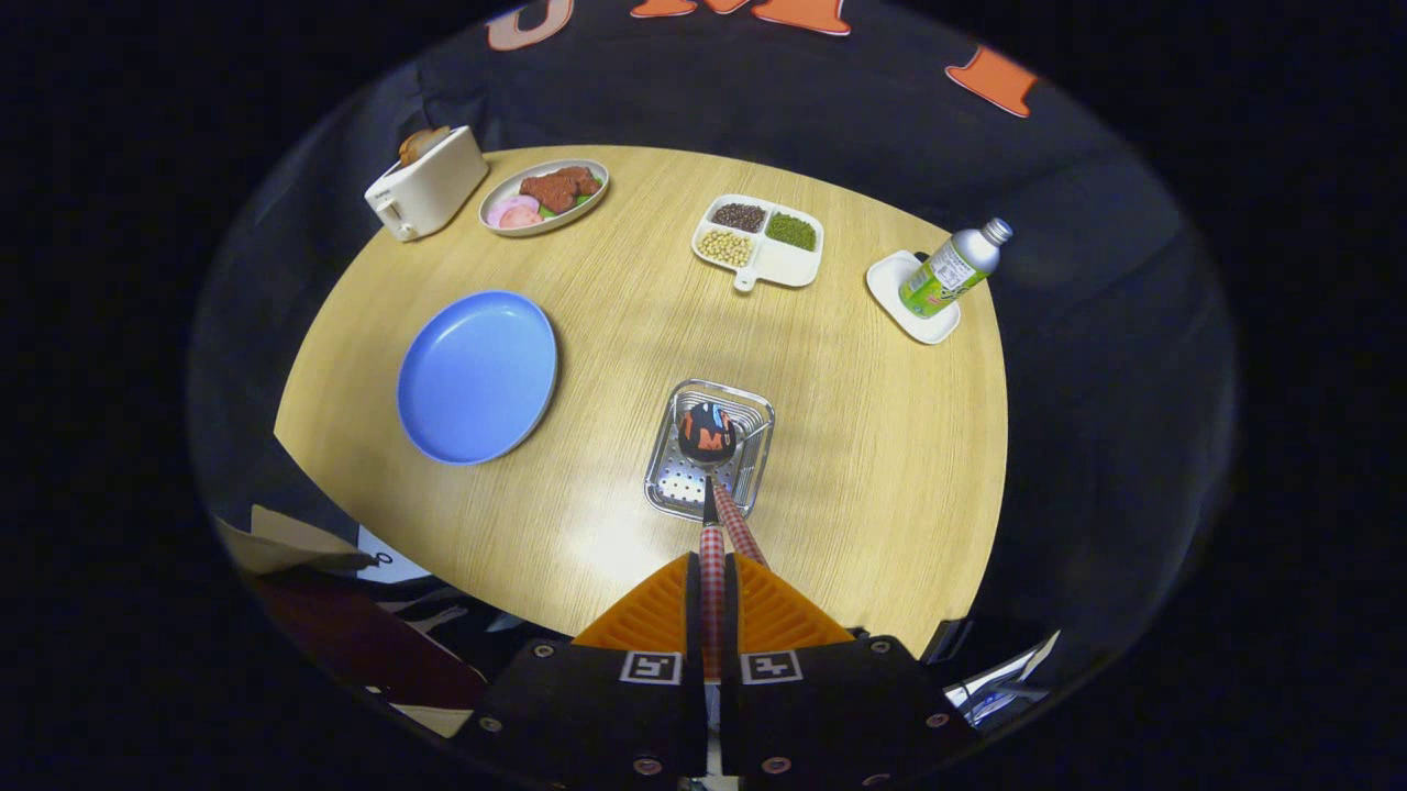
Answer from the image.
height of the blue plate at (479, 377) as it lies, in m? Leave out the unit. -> 0.020
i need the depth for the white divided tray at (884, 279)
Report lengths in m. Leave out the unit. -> 0.398
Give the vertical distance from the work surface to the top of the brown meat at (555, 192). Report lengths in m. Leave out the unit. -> 0.034
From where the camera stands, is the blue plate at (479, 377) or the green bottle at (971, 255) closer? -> green bottle
